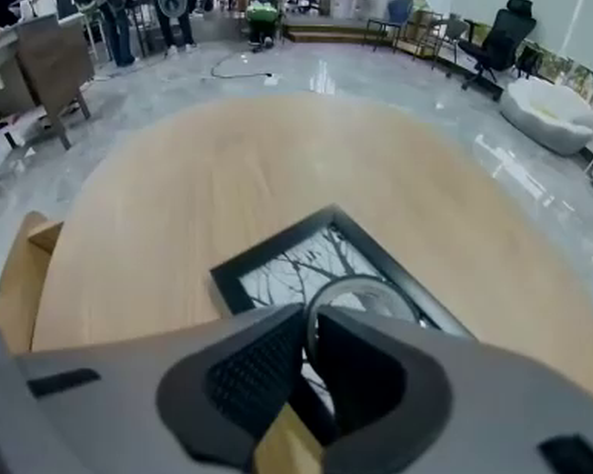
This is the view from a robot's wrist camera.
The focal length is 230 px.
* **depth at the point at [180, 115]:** 29.6 cm
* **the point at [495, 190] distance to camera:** 22.0 cm
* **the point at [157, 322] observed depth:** 14.7 cm
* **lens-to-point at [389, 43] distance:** 250.0 cm
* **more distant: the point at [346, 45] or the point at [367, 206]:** the point at [346, 45]
